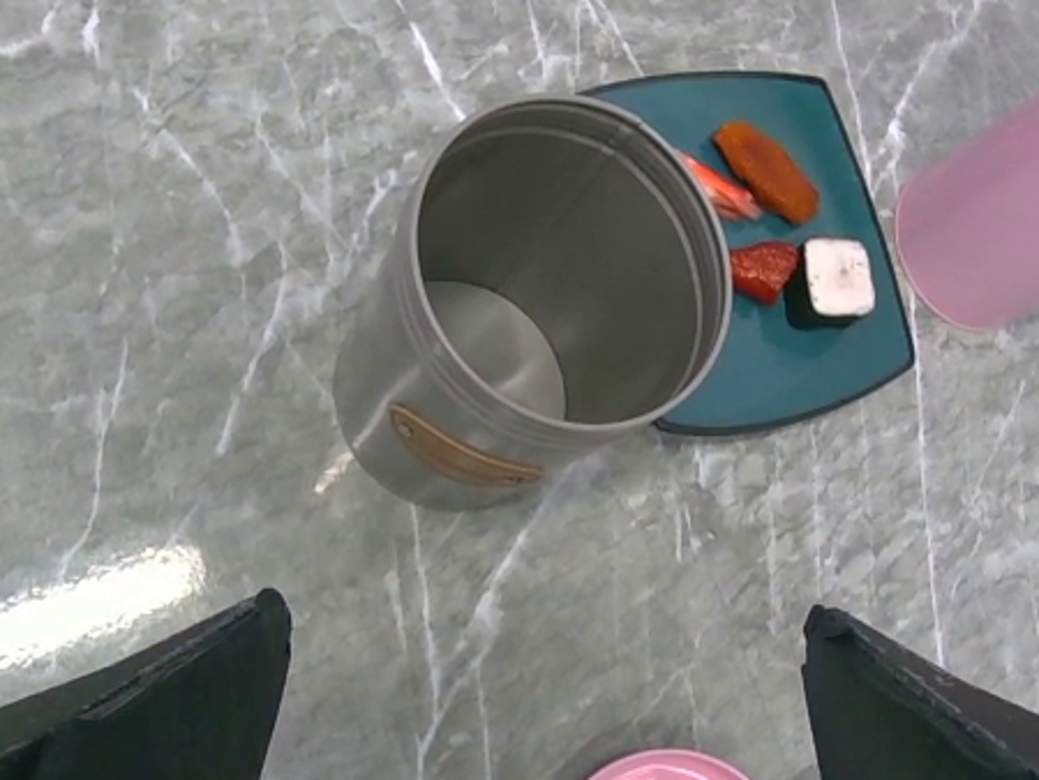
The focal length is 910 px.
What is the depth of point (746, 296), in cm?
46.3
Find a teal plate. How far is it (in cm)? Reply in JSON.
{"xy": [779, 372], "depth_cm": 46.2}
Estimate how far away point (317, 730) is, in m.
0.37
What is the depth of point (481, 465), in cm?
30.9
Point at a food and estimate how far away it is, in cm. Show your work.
Pixel: (758, 162)
Opposite edges: (729, 124), (808, 220)
Apparent size = sqrt((808 - 729)**2 + (220 - 124)**2) = 124 px
True size ~ 6.5 cm
Distance from the camera = focal length * true size / apparent size = 910 * 6.5 / 124 = 47.7 cm
